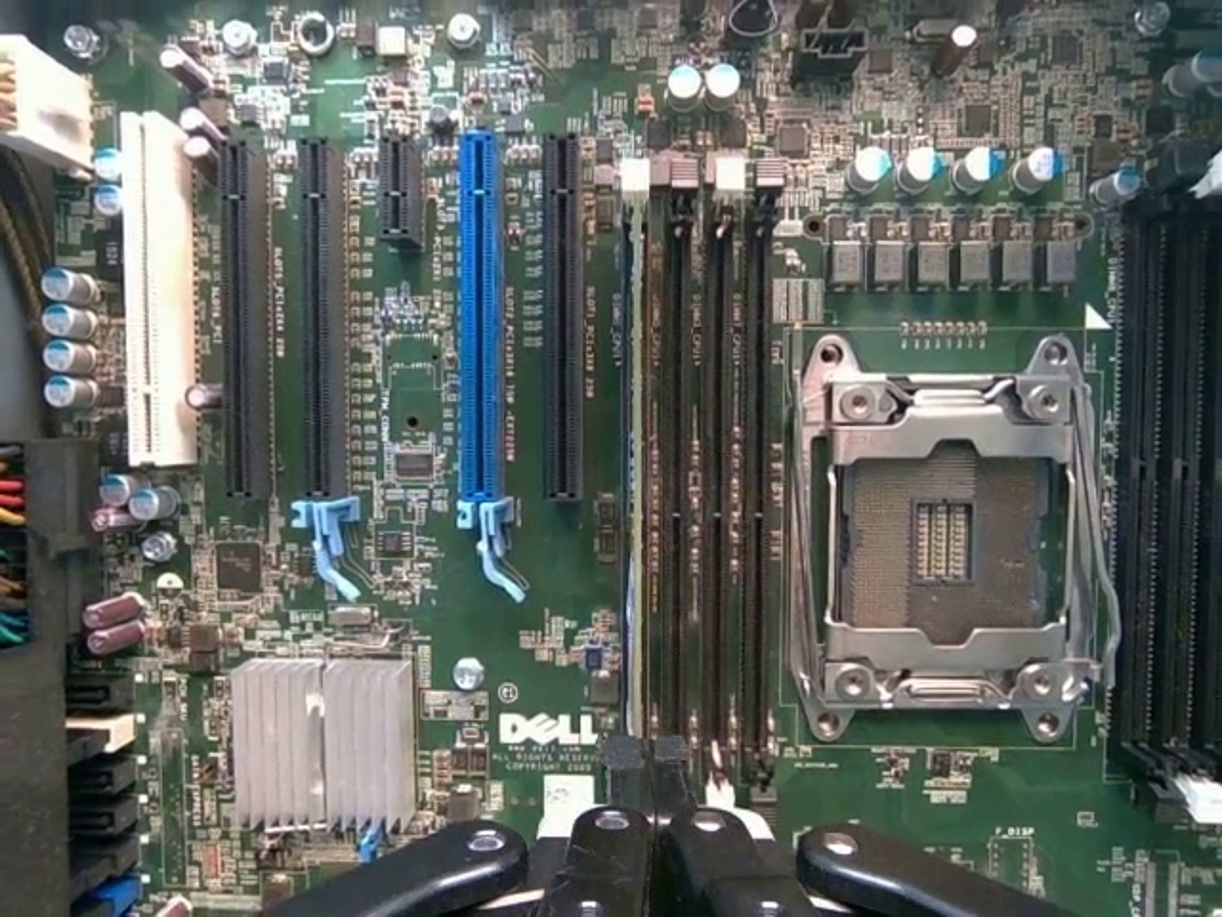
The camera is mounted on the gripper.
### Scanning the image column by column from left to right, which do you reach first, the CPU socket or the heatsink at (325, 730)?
the heatsink

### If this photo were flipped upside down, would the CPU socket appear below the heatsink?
yes

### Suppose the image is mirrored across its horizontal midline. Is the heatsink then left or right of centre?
left

